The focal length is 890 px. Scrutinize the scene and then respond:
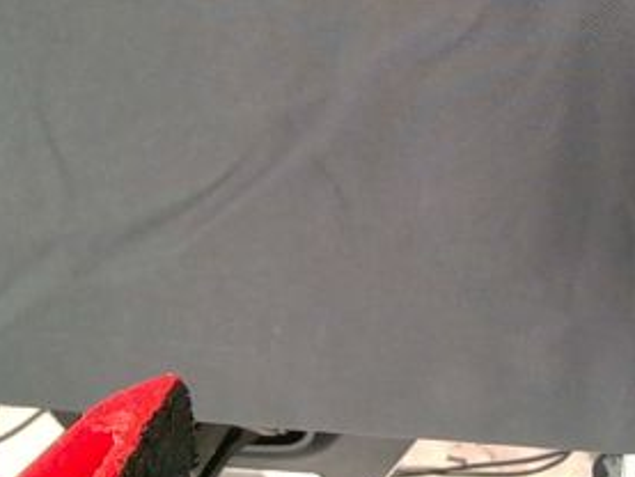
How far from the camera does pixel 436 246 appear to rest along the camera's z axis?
24.9cm

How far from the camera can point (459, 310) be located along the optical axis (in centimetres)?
25.8

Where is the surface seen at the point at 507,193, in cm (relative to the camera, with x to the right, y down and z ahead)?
(5.2, -1.2, 23.8)

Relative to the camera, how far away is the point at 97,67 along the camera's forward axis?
0.243 meters

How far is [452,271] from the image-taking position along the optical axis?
0.828 feet

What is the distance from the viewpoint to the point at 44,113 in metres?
0.253

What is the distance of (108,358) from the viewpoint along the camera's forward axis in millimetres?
288

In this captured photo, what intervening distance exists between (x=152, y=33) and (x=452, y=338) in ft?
0.394

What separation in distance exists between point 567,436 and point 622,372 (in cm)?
3.0

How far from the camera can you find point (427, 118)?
232mm

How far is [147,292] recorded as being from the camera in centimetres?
27.5

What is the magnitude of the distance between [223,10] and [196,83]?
0.022 meters

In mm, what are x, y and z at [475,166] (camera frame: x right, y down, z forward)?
(43, -20, 236)

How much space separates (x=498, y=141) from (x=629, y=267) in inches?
2.09

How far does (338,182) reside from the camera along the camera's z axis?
246 millimetres

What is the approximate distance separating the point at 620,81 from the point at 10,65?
0.161 meters

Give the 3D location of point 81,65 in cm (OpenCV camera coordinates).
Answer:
(-6.1, -4.6, 24.4)

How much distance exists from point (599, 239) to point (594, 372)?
45mm
